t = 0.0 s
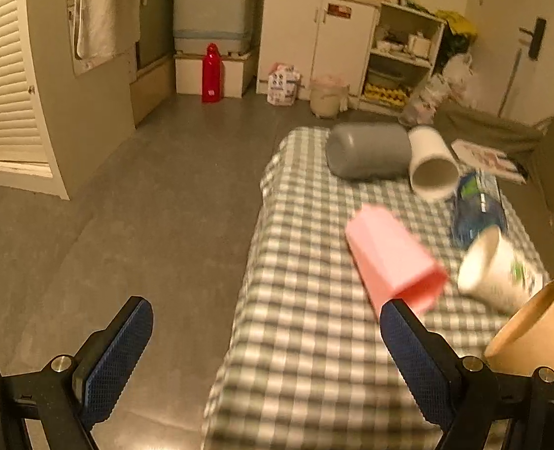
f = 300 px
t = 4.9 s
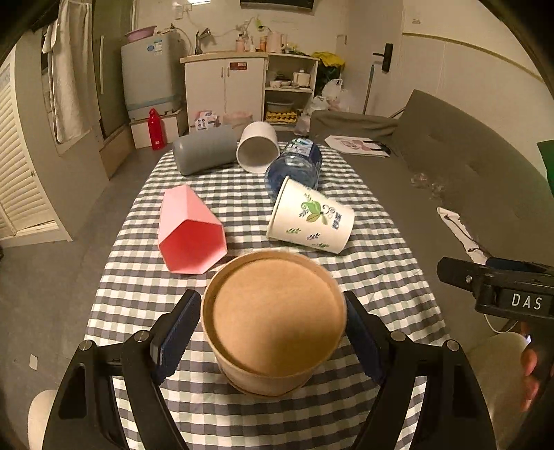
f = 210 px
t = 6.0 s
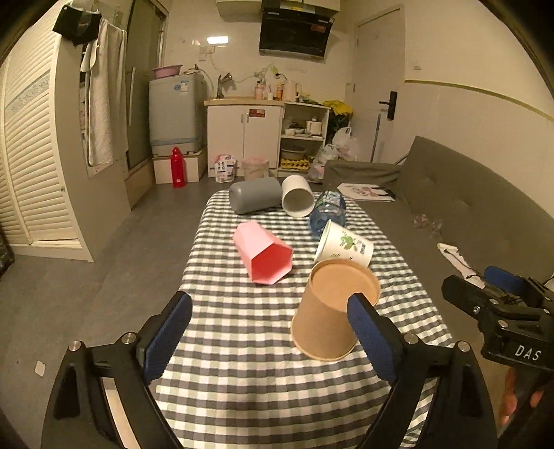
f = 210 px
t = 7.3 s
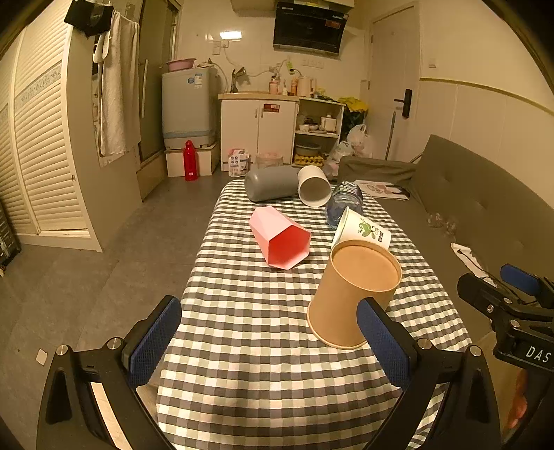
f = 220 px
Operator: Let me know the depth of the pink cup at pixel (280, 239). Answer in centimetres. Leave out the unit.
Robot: 26.7
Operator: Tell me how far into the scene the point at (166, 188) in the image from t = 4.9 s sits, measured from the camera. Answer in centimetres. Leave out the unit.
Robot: 31.4
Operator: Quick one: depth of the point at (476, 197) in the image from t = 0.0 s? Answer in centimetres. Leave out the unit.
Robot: 29.2
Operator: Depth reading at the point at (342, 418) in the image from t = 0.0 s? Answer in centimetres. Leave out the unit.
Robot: 17.6
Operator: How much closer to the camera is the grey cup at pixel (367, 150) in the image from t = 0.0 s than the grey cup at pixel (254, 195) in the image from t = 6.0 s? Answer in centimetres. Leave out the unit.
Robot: 8.7
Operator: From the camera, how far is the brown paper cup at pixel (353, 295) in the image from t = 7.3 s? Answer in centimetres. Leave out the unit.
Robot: 16.4
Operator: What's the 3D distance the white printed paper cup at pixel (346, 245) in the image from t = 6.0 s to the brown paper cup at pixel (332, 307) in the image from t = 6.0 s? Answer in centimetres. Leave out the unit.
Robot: 15.1
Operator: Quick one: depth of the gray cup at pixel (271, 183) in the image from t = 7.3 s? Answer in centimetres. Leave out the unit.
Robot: 43.8
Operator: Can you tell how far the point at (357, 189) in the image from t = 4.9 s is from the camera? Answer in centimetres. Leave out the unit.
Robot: 33.9
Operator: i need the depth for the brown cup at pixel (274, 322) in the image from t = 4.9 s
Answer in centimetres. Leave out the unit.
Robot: 10.1
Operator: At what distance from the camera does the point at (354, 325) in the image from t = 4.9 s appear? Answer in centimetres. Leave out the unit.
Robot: 8.8
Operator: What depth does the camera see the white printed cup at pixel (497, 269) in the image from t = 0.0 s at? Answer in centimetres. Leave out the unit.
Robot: 22.1
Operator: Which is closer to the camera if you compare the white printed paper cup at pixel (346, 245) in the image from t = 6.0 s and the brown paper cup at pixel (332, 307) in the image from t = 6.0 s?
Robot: brown paper cup
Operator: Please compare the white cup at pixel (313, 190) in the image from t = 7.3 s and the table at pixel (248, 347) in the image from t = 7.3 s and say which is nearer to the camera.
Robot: table
